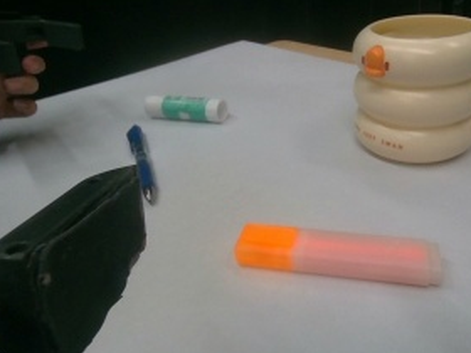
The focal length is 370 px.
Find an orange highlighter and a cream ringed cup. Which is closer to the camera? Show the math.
Orange highlighter: pixel (338, 254), depth ≈ 20.1 cm
Cream ringed cup: pixel (421, 93), depth ≈ 26.0 cm
Depths: 20.1 < 26.0
Closer: orange highlighter
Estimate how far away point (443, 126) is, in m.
0.272
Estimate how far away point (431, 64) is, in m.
0.245
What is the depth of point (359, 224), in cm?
24.2
